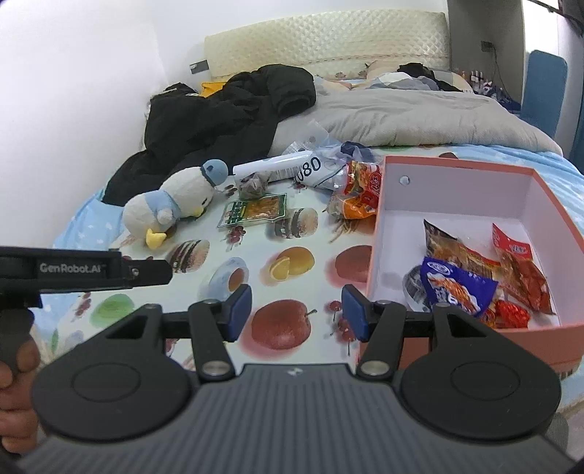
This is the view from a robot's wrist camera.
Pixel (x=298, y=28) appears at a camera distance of 154 centimetres.
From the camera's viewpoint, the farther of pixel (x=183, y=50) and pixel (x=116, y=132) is pixel (x=183, y=50).
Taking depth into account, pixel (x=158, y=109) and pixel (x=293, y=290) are 73 centimetres apart.
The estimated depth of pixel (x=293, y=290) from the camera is 40 centimetres.
